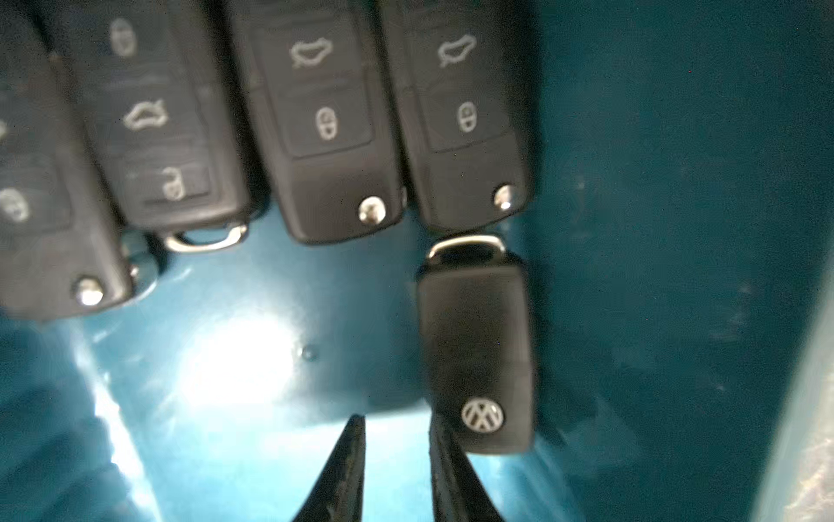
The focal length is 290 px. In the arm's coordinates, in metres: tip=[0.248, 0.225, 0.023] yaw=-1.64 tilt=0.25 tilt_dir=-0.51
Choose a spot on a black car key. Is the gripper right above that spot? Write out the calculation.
Black car key: pixel (308, 58)
Spot straight below the gripper: (399, 404)
Gap right in the image ≈ -0.022 m
Gap up in the image ≈ 0.097 m
Image right, in the arm's axes = (cos(yaw), sin(yaw)) = (cos(-1.64), sin(-1.64)) = (-0.069, -0.998)
Image up, in the arm's axes = (-sin(yaw), cos(yaw)) = (0.998, -0.069)
Move = gap right × image right + gap up × image up = -0.022 × (-0.069, -0.998) + 0.097 × (0.998, -0.069) = (0.098, 0.015) m
Target = tip + move = (0.248, 0.225) + (0.098, 0.015) = (0.346, 0.240) m
Distance to move = √(0.098² + 0.015²) = 0.099 m
Lined up (within 0.02 m)? 0.099 ≥ 0.02, so no
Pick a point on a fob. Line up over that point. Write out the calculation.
Fob: pixel (473, 303)
Spot straight below the gripper: (399, 404)
Gap right in the image ≈ 0.019 m
Gap up in the image ≈ 0.041 m
Image right, in the arm's axes = (cos(yaw), sin(yaw)) = (cos(-1.64), sin(-1.64)) = (-0.069, -0.998)
Image up, in the arm's axes = (-sin(yaw), cos(yaw)) = (0.998, -0.069)
Move = gap right × image right + gap up × image up = 0.019 × (-0.069, -0.998) + 0.041 × (0.998, -0.069) = (0.040, -0.022) m
Target = tip + move = (0.248, 0.225) + (0.040, -0.022) = (0.288, 0.203) m
Distance to move = √(0.040² + (-0.022)²) = 0.046 m
Lined up before the move (within 0.02 m)? 0.046 ≥ 0.02, so no
